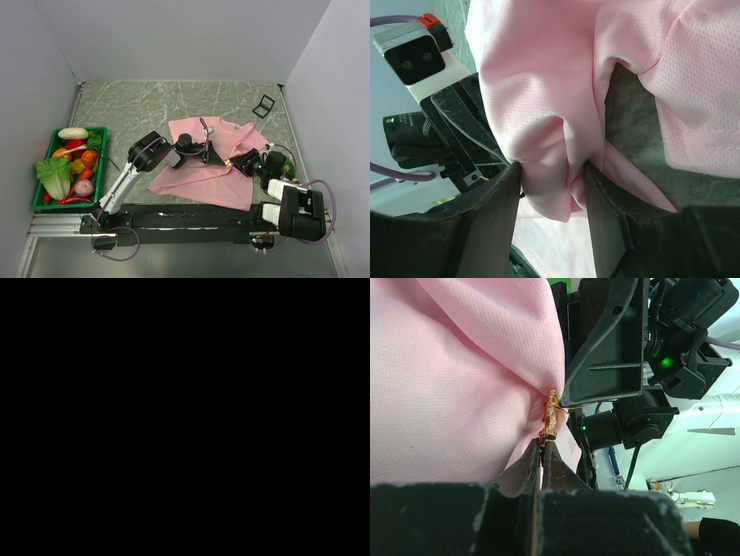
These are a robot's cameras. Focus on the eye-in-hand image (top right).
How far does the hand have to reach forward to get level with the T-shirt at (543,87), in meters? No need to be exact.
0.01
